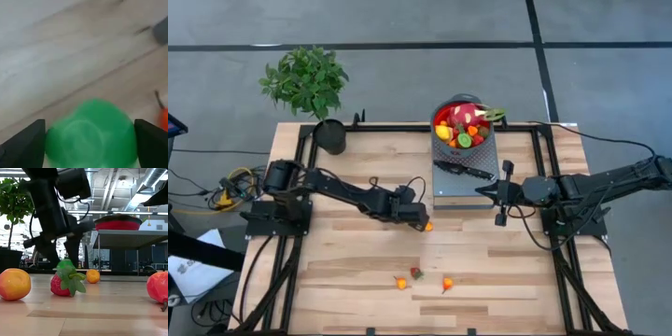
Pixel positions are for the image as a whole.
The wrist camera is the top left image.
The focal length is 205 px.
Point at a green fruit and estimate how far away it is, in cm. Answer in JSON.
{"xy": [92, 143], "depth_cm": 8.7}
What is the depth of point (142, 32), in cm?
14.8
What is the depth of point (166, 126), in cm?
13.6
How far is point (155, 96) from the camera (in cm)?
14.6
